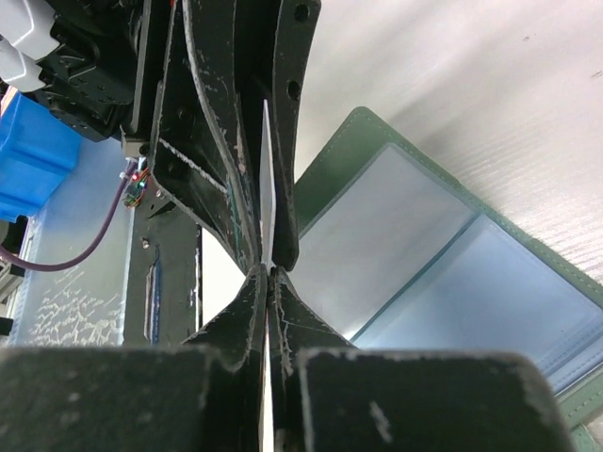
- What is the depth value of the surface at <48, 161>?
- 66.3 centimeters
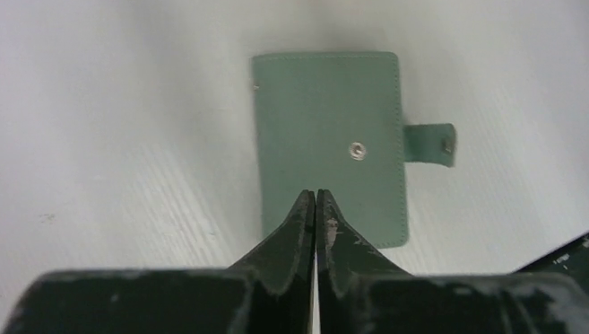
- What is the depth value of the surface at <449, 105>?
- 22.0 centimeters
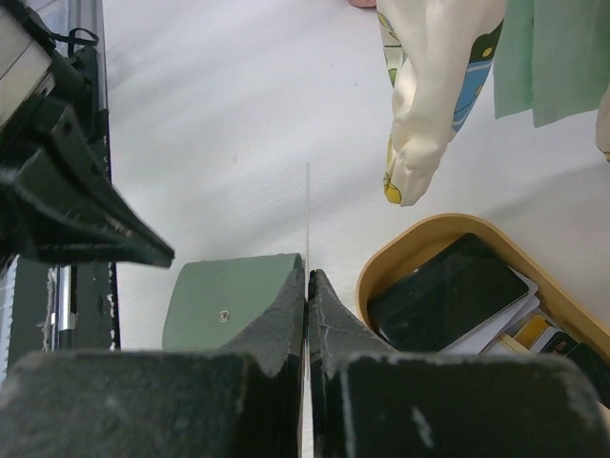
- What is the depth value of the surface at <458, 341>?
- 23.9 centimeters
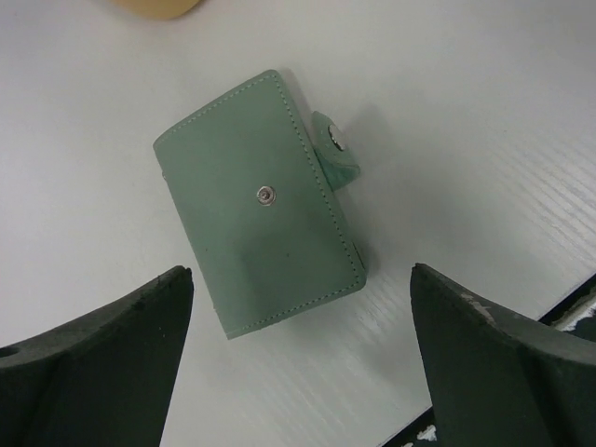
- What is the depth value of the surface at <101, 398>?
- 8.3 centimeters
